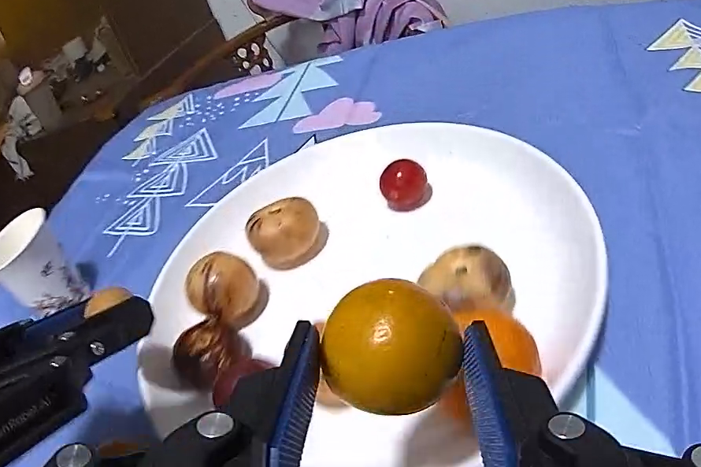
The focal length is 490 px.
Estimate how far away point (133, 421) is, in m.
0.245
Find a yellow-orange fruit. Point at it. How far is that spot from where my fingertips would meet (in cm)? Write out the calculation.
Where the fingertips would meet: at (397, 346), depth ≈ 12.9 cm
Yellow-orange fruit: at (390, 356), depth ≈ 11.3 cm
Ahead = object depth − fingertip depth = 11.3 − 12.9 = -1.6 cm
Right of the fingertips ≈ -0.2 cm
Down from the fingertips ≈ -0.2 cm
Total distance = √(ahead² + right² + down²) = √((-1.6)² + (-0.2)² + (-0.2)²) = 1.6 cm
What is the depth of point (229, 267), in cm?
26.0
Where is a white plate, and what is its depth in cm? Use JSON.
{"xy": [571, 226], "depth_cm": 23.6}
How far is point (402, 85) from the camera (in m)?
0.453
